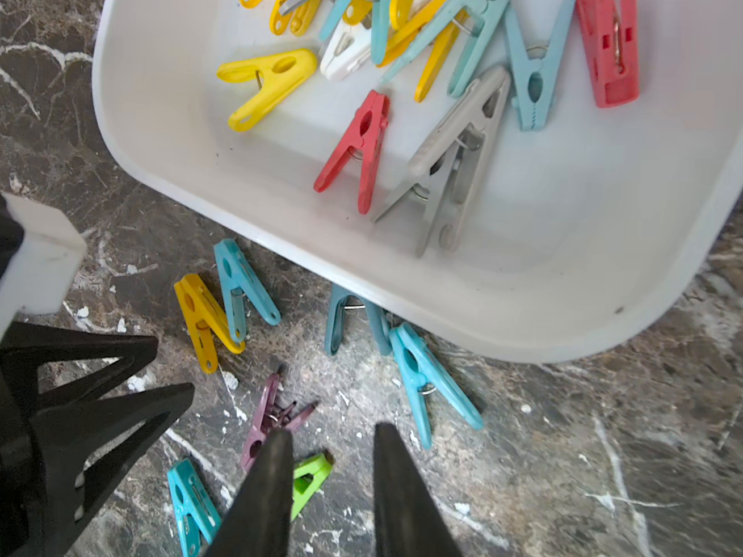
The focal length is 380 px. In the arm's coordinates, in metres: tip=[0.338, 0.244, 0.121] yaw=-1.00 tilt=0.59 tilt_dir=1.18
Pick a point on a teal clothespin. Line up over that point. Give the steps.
Teal clothespin: pixel (421, 370)
Going straight down, the gripper lands at: (404, 342)
Gap right in the picture ≈ 0.008 m
Gap up in the picture ≈ -0.012 m
Picture right, in the arm's axes = (cos(yaw), sin(yaw)) = (cos(-1.00), sin(-1.00)) = (0.540, -0.841)
Picture up, in the arm's axes = (-sin(yaw), cos(yaw)) = (0.841, 0.540)
Move = gap right × picture right + gap up × picture up = 0.008 × (0.540, -0.841) + (-0.012) × (0.841, 0.540) = (-0.006, -0.013) m
New position = tip + move = (0.338, 0.244) + (-0.006, -0.013) = (0.332, 0.231) m
Distance to move = √((-0.006)² + (-0.013)²) = 0.014 m
Lined up before moving (within 0.02 m)? 0.014 < 0.02, so yes
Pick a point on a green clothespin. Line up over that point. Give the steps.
Green clothespin: pixel (311, 471)
Going straight down, the gripper lands at: (404, 342)
Gap right in the picture ≈ -0.051 m
Gap up in the picture ≈ -0.073 m
Picture right, in the arm's axes = (cos(yaw), sin(yaw)) = (cos(-1.00), sin(-1.00)) = (0.540, -0.841)
Picture up, in the arm's axes = (-sin(yaw), cos(yaw)) = (0.841, 0.540)
Move = gap right × picture right + gap up × picture up = -0.051 × (0.540, -0.841) + (-0.073) × (0.841, 0.540) = (-0.089, 0.003) m
New position = tip + move = (0.338, 0.244) + (-0.089, 0.003) = (0.249, 0.247) m
Distance to move = √((-0.089)² + 0.003²) = 0.089 m
Lined up before moving (within 0.02 m)? 0.089 ≥ 0.02, so no
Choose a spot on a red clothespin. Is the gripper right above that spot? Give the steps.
Red clothespin: pixel (607, 8)
Going straight down, the gripper lands at: (404, 342)
Gap right in the picture ≈ 0.079 m
Gap up in the picture ≈ 0.128 m
Picture right, in the arm's axes = (cos(yaw), sin(yaw)) = (cos(-1.00), sin(-1.00)) = (0.540, -0.841)
Picture up, in the arm's axes = (-sin(yaw), cos(yaw)) = (0.841, 0.540)
Move = gap right × picture right + gap up × picture up = 0.079 × (0.540, -0.841) + 0.128 × (0.841, 0.540) = (0.150, 0.003) m
New position = tip + move = (0.338, 0.244) + (0.150, 0.003) = (0.488, 0.247) m
Distance to move = √(0.150² + 0.003²) = 0.150 m
Lined up (within 0.02 m)? 0.150 ≥ 0.02, so no
